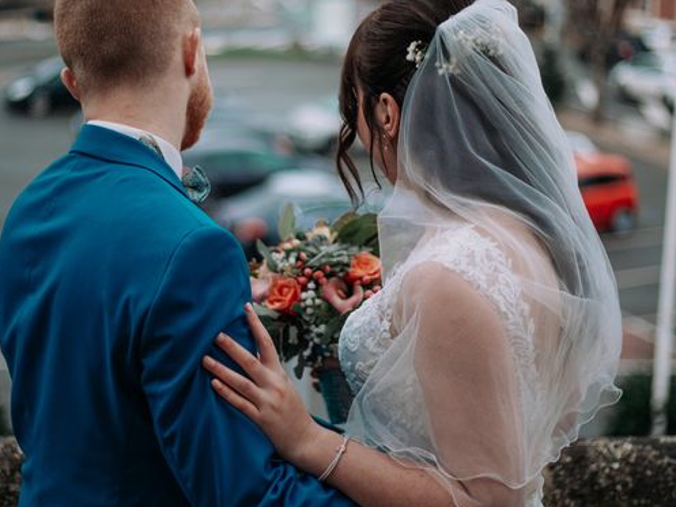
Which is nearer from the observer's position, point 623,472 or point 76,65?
point 76,65

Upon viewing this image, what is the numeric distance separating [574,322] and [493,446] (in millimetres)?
327

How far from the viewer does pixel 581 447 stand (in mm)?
3084

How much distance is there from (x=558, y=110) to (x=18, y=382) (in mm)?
25846

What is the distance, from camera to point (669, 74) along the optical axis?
25.9 metres

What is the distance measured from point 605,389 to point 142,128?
1.00m

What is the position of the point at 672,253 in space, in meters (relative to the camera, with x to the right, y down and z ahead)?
(2.88, 0.00, 9.93)

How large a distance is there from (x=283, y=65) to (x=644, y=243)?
16627 mm

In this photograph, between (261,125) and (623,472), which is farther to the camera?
(261,125)

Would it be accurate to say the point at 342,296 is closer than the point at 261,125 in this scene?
Yes

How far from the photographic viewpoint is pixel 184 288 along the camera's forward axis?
1.68 m

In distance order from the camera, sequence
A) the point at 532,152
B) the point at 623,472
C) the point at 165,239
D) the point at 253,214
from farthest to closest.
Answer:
1. the point at 253,214
2. the point at 623,472
3. the point at 532,152
4. the point at 165,239

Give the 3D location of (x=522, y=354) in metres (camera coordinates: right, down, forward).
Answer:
(0.30, 0.16, 1.87)

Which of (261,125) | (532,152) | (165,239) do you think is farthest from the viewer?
(261,125)

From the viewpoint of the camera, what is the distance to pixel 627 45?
2813 centimetres

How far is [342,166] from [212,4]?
3777cm

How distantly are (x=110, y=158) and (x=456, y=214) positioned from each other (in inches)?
23.2

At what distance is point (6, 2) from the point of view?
22232 mm

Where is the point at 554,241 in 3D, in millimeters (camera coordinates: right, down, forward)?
(381, -22, 2029)

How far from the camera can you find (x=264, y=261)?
271 centimetres

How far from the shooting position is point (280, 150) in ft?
61.9

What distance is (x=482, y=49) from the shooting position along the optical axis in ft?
6.56

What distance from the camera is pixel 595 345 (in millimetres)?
2096
